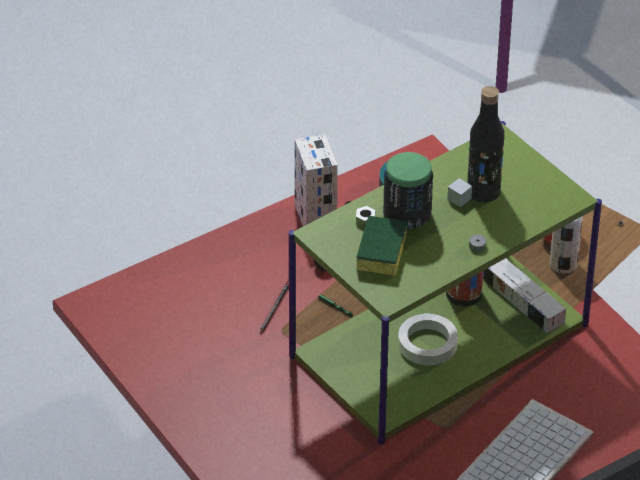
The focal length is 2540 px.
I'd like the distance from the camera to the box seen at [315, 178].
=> approx. 4.78 meters
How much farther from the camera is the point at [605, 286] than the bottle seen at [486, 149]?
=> approx. 1.25 meters
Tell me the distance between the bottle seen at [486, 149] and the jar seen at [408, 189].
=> approx. 0.16 meters
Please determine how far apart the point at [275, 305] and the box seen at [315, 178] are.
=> approx. 0.25 meters
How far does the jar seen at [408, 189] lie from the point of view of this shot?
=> approx. 4.37 meters
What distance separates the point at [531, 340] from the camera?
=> approx. 4.66 meters
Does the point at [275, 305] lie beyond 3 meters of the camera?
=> yes
